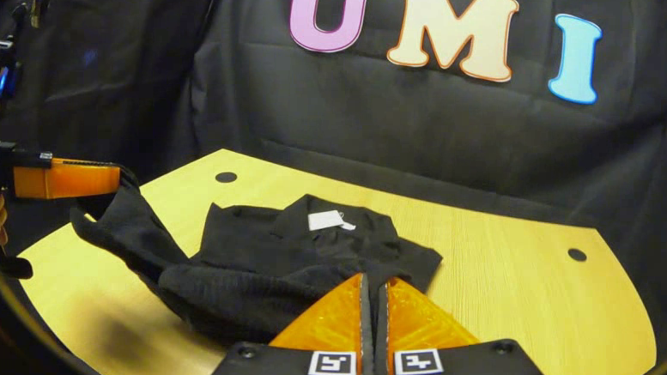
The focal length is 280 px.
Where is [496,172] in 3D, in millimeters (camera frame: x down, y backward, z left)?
(-45, -737, -479)

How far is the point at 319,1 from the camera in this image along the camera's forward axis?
2.245 feet

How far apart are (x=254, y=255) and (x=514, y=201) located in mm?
762

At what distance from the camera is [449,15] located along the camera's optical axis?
0.608 metres

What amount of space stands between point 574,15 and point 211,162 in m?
1.163

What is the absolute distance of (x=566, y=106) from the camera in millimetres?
578

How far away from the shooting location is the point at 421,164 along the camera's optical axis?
0.808 m

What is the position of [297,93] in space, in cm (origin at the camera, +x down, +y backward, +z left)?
(-33.7, -84.8, 11.9)

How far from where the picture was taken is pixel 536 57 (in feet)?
1.846

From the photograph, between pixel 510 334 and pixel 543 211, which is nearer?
pixel 510 334

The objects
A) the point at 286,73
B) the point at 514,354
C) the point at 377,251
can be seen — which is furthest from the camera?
the point at 286,73

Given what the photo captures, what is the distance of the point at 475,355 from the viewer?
0.062 m

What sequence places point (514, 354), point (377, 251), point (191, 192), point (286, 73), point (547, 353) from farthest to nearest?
point (286, 73), point (191, 192), point (377, 251), point (547, 353), point (514, 354)

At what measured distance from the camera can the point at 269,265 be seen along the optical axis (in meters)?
0.384

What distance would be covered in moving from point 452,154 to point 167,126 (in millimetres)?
975

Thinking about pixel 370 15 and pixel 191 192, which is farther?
pixel 370 15

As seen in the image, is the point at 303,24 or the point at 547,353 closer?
the point at 547,353

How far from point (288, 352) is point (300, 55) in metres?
0.886

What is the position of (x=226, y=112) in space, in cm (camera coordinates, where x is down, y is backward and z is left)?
(-30.3, -95.5, 40.0)

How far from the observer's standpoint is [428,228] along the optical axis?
0.512 m

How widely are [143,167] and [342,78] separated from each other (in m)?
0.753

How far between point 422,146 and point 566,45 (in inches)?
22.87

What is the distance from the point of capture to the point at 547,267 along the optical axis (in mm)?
389
